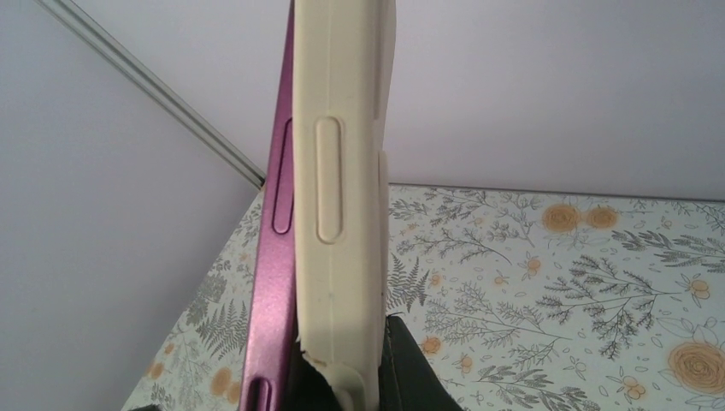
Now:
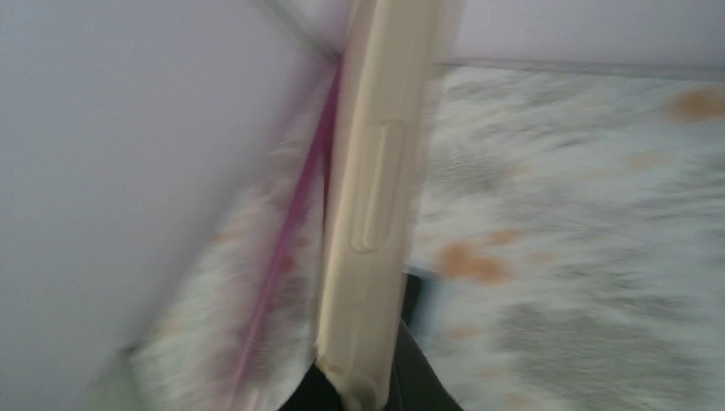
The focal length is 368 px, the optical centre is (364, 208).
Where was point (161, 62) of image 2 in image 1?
[92, 196]
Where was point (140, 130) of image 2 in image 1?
[63, 264]
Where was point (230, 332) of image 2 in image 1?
out of view
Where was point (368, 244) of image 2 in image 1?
moved
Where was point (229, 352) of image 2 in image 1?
out of view
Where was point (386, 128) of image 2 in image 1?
moved
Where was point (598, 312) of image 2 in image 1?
out of view
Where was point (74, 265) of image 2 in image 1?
out of view
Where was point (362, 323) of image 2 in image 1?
moved
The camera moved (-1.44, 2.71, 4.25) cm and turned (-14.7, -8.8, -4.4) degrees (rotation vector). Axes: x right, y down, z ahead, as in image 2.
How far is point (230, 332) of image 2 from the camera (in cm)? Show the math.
Same point in image 1: out of view, so can't triangulate
Estimated depth ≈ 56.2 cm
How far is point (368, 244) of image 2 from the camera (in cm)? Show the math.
Same point in image 1: it moved, so can't triangulate
Estimated depth ≈ 5.3 cm
